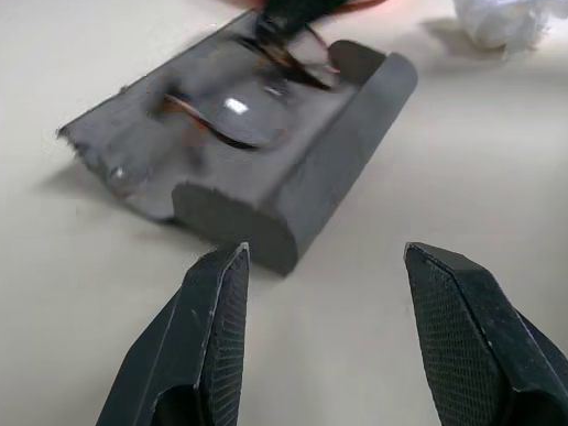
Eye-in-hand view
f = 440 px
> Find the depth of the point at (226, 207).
16.2 centimetres.
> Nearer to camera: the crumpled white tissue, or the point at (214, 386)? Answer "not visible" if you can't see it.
The point at (214, 386).
